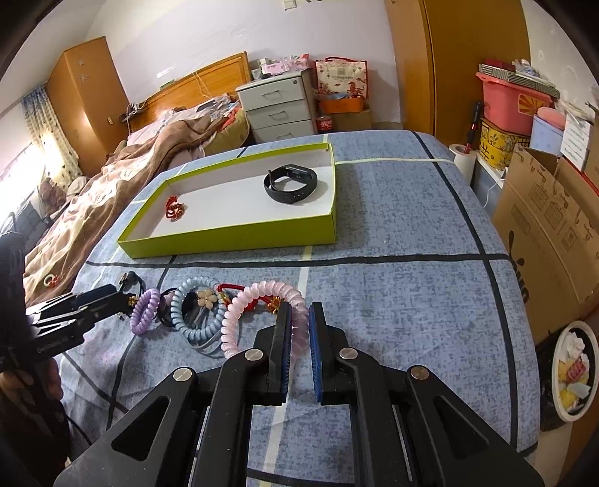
For the point at x=463, y=378 and the point at x=197, y=136, whose distance to the camera is larger?
the point at x=197, y=136
The point at x=265, y=79 nearer to the lens than the point at x=344, y=180? Write 1 for yes and 0 for no.
0
how much further back is the point at x=368, y=96 compared to the point at x=265, y=88
21.1 centimetres
Compute the norm of the vector from the point at x=265, y=79 to the point at x=197, y=136.
51.3 centimetres
